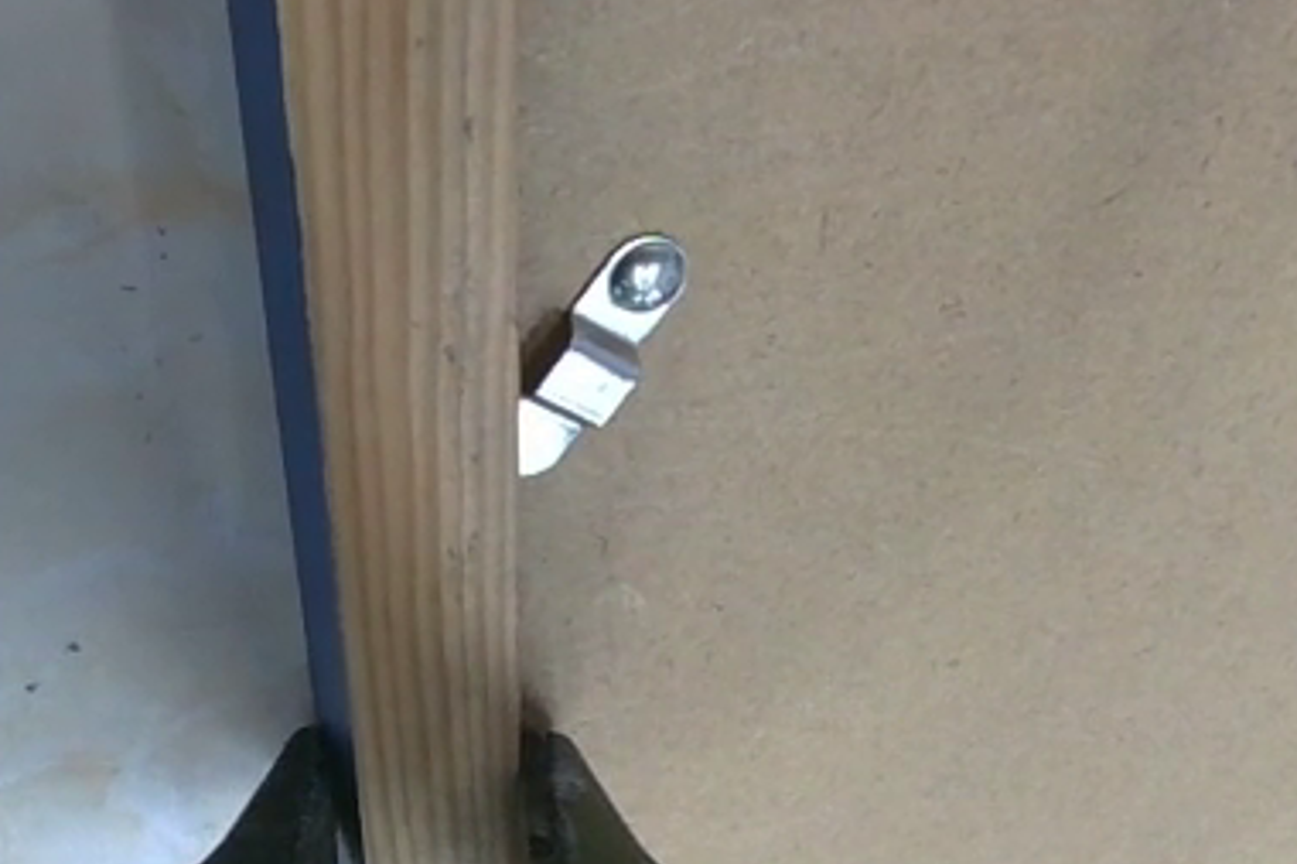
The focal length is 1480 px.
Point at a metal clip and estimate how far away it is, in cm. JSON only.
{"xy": [629, 298], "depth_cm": 12.6}
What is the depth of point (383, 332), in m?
0.12
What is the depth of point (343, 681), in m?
0.14
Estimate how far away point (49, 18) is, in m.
0.10
